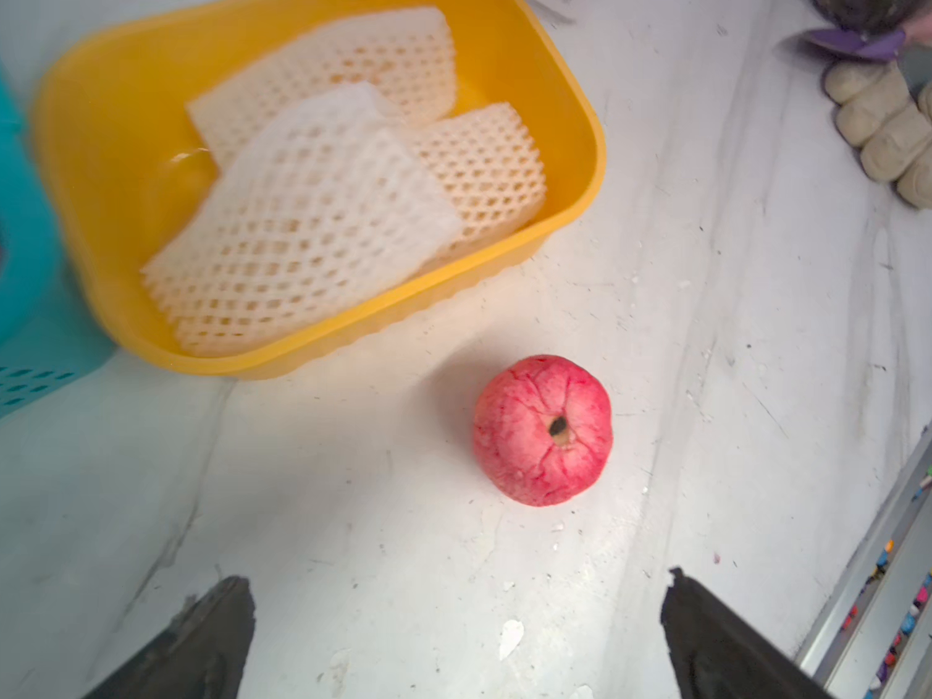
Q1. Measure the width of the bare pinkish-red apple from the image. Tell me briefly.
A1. It's about 65 millimetres across.

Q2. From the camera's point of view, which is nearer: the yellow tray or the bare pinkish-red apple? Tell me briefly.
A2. The bare pinkish-red apple sits closer.

